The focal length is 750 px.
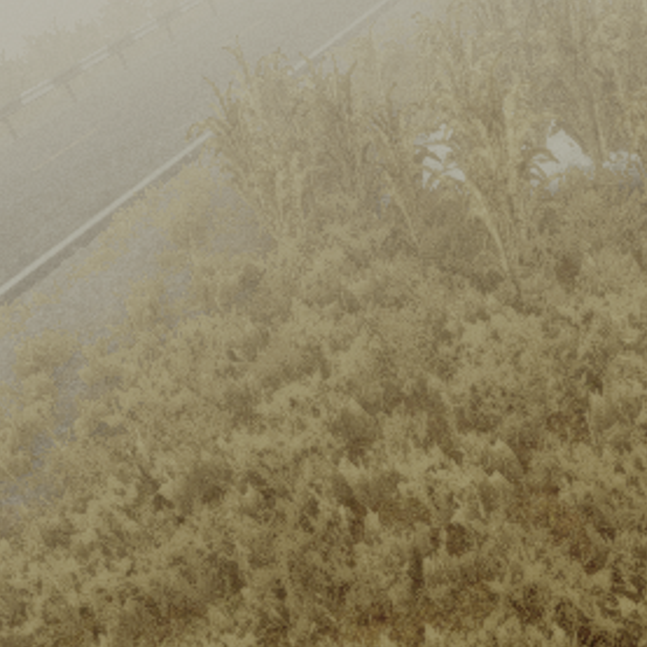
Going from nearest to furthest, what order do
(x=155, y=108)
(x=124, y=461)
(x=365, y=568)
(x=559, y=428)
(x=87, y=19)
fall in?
1. (x=365, y=568)
2. (x=559, y=428)
3. (x=124, y=461)
4. (x=155, y=108)
5. (x=87, y=19)

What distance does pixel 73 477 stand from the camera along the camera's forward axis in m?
6.66

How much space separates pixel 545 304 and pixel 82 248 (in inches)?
264

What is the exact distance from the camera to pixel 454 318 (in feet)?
21.1

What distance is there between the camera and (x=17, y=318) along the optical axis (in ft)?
30.6

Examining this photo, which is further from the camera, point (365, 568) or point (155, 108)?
point (155, 108)

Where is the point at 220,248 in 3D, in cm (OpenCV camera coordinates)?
(-128, -96, 907)

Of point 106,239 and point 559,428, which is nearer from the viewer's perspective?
point 559,428

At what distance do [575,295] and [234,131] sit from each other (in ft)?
14.2

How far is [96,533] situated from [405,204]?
4127 millimetres

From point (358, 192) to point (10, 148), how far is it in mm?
11125

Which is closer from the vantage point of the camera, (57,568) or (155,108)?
(57,568)

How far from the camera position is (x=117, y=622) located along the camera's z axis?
5.12 metres

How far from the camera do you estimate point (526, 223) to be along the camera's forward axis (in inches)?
262

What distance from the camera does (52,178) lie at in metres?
12.9

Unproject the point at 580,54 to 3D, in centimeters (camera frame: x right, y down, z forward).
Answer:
(267, -285, 776)

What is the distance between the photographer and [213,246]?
9179 millimetres

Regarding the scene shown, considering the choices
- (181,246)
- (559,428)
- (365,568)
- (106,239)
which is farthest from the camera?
(106,239)

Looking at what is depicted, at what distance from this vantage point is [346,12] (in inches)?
630

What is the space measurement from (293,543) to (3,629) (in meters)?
2.29

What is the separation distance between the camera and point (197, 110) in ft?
44.4

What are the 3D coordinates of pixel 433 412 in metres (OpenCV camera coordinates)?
(0.83, 0.64, 6.03)
